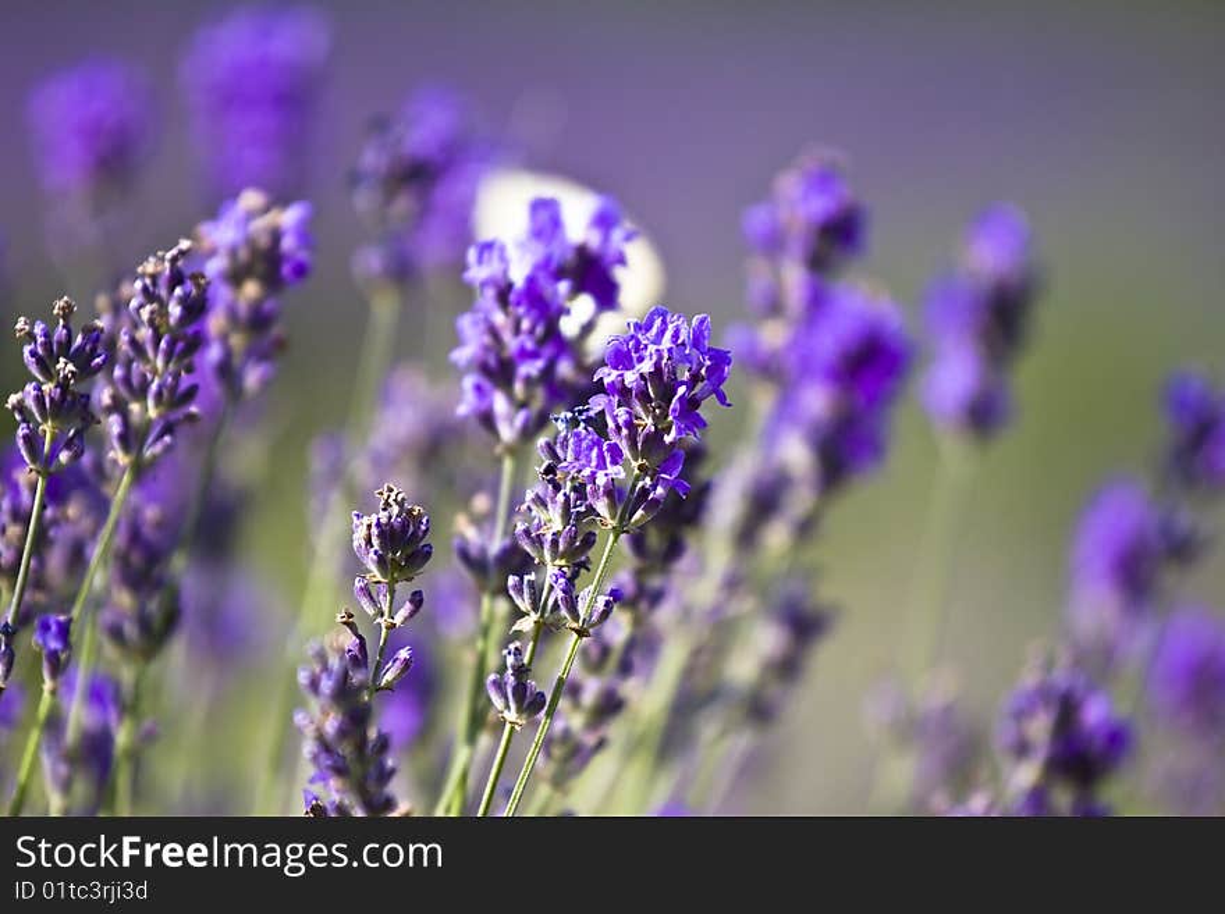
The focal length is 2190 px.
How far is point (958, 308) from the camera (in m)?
0.487
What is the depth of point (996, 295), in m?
0.481
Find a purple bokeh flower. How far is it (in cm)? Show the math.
Location: (535, 319)
Edge pixels: (487, 430), (604, 202)
Size in the image = √((604 − 487)² + (430 − 202)²) = 256 px
Real size ≈ 3.9 cm
Depth = focal length × real size ÷ size in the image = 2190 × 3.9 ÷ 256 = 33.4 cm
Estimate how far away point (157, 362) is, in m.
0.317
